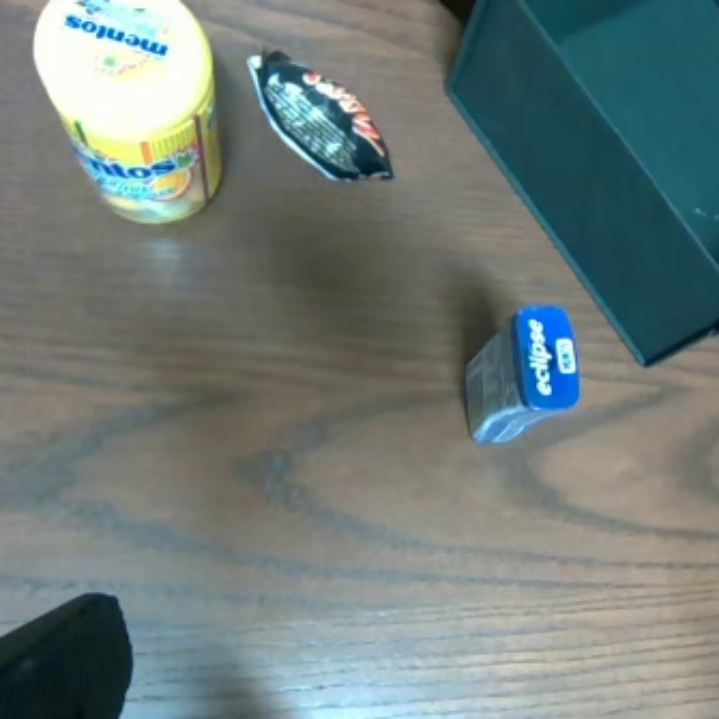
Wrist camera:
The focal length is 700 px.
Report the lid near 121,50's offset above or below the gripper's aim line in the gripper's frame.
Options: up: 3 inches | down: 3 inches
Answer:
up: 3 inches
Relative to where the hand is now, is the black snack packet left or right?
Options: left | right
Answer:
left
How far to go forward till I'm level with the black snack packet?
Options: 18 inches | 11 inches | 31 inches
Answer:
11 inches
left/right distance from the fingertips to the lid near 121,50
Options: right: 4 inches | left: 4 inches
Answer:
left: 4 inches
